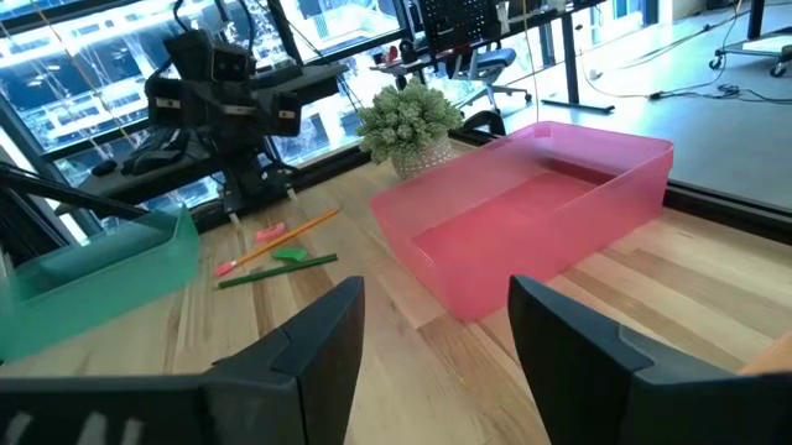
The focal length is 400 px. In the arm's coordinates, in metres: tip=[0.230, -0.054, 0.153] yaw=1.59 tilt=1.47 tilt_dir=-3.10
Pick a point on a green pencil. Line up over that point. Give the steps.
Green pencil: at (314, 261)
Where the gripper would land: below the image
Gap right in the image ≈ -0.168 m
Gap up in the image ≈ 0.330 m
Image right, in the arm's axes = (cos(yaw), sin(yaw)) = (cos(1.59), sin(1.59)) = (-0.019, 1.000)
Image up, in the arm's axes = (-sin(yaw), cos(yaw)) = (-1.000, -0.019)
Move = gap right × image right + gap up × image up = -0.168 × (-0.019, 1.000) + 0.330 × (-1.000, -0.019) = (-0.327, -0.174) m
Goal = tip + move = (0.230, -0.054) + (-0.327, -0.174) = (-0.097, -0.228) m
Length of the move = √((-0.327)² + (-0.174)²) = 0.370 m
Lined up already (within 0.02 m)? 0.370 ≥ 0.02, so no
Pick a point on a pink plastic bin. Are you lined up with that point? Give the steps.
Pink plastic bin: at (510, 211)
Where the gripper would land: below the image
Gap right in the image ≈ 0.074 m
Gap up in the image ≈ 0.338 m
Image right, in the arm's axes = (cos(yaw), sin(yaw)) = (cos(1.59), sin(1.59)) = (-0.019, 1.000)
Image up, in the arm's axes = (-sin(yaw), cos(yaw)) = (-1.000, -0.019)
Move = gap right × image right + gap up × image up = 0.074 × (-0.019, 1.000) + 0.338 × (-1.000, -0.019) = (-0.339, 0.068) m
Goal = tip + move = (0.230, -0.054) + (-0.339, 0.068) = (-0.109, 0.014) m
Length of the move = √((-0.339)² + 0.068²) = 0.346 m
Lined up (within 0.02 m)? 0.346 ≥ 0.02, so no
